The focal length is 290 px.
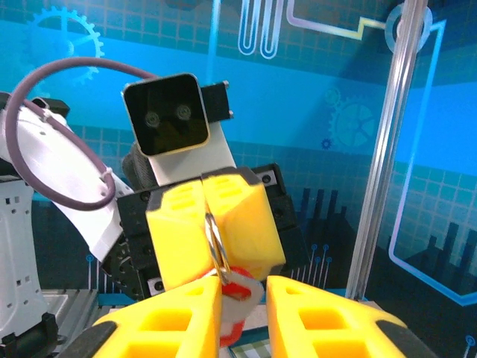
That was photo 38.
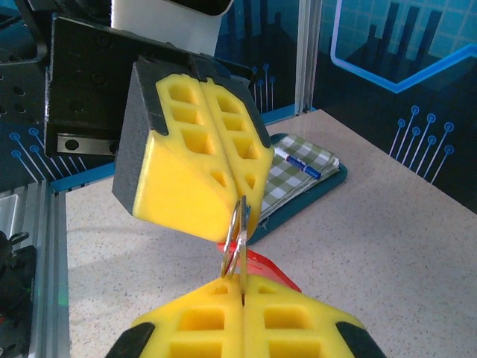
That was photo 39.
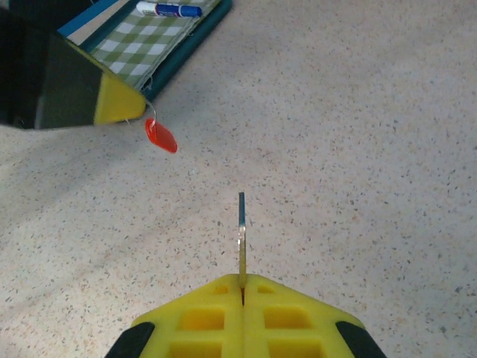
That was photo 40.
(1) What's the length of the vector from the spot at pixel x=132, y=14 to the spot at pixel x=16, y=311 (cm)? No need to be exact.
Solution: The direct distance between the spot at pixel x=132, y=14 and the spot at pixel x=16, y=311 works out to 49cm.
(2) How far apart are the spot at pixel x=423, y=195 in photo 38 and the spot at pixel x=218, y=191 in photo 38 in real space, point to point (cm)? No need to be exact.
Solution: The 3D distance between the spot at pixel x=423, y=195 in photo 38 and the spot at pixel x=218, y=191 in photo 38 comes to 74cm.
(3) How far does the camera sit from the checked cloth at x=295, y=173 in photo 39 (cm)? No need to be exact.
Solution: The range from the camera to the checked cloth at x=295, y=173 in photo 39 is 63cm.
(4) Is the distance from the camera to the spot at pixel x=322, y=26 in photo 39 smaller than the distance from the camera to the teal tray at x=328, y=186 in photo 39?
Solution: No
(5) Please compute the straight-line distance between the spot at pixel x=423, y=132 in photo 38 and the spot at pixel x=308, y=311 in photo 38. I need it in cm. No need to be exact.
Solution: From the spot at pixel x=423, y=132 in photo 38 to the spot at pixel x=308, y=311 in photo 38 it is 80cm.
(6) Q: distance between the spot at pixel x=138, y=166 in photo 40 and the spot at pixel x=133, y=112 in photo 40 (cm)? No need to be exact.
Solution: The distance separating the spot at pixel x=138, y=166 in photo 40 and the spot at pixel x=133, y=112 in photo 40 is roughly 14cm.
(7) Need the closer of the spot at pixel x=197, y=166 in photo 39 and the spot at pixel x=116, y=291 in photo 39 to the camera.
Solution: Comparing the spot at pixel x=197, y=166 in photo 39 with the spot at pixel x=116, y=291 in photo 39, the nearer to the camera is the spot at pixel x=197, y=166 in photo 39.
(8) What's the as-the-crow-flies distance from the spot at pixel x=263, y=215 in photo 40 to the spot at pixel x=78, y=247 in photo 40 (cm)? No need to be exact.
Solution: The real-world distance between the spot at pixel x=263, y=215 in photo 40 and the spot at pixel x=78, y=247 in photo 40 is approximately 19cm.
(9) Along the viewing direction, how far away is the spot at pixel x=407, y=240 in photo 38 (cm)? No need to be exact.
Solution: The estimated depth of the spot at pixel x=407, y=240 in photo 38 from the camera is 74cm.
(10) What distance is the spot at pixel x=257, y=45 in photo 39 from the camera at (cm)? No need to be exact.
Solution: The distance between the camera and the spot at pixel x=257, y=45 in photo 39 comes out to 74cm.
